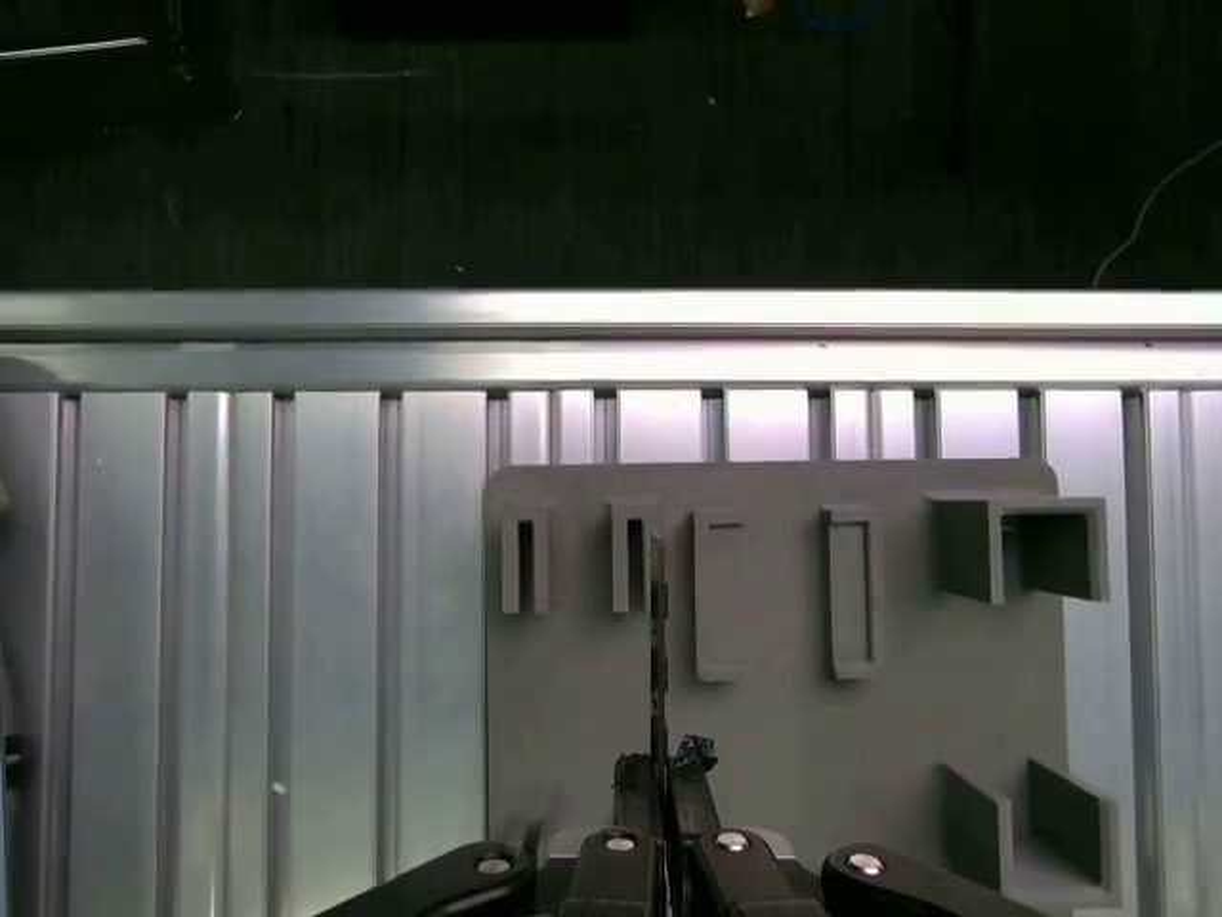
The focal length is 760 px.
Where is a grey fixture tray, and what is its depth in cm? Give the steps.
Location: (867, 631)
Opposite edges: (487, 692), (1063, 683)
Size in pixels = √((1063 − 487)² + (692 − 683)²) = 576 px
Real size ≈ 20.7 cm
Distance = focal length × real size / size in pixels = 760 × 20.7 / 576 = 27.3 cm
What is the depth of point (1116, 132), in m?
1.109
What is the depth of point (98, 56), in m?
1.080
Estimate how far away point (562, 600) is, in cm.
26.9
